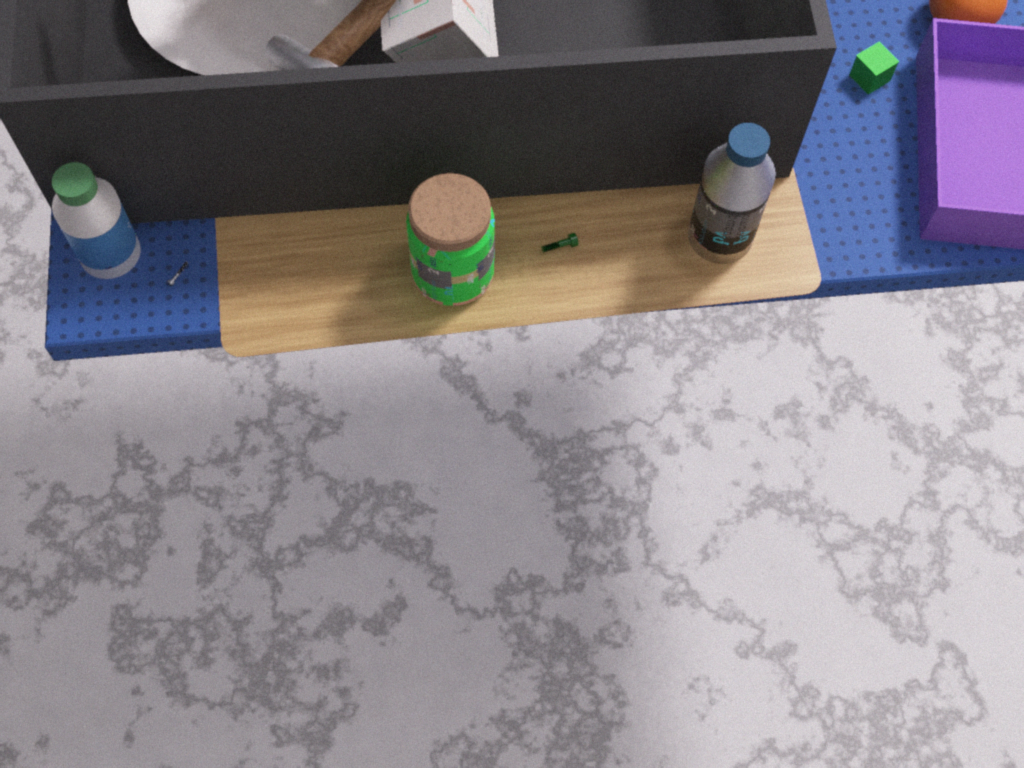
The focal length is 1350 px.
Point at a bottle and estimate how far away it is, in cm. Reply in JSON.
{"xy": [732, 196], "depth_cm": 100.5}
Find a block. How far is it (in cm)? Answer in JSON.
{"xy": [873, 68], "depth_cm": 114.2}
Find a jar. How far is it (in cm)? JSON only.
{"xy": [451, 239], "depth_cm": 98.4}
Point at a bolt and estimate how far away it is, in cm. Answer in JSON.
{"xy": [562, 243], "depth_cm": 108.9}
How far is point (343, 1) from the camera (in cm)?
117.5
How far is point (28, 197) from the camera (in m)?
2.168
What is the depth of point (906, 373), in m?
2.063
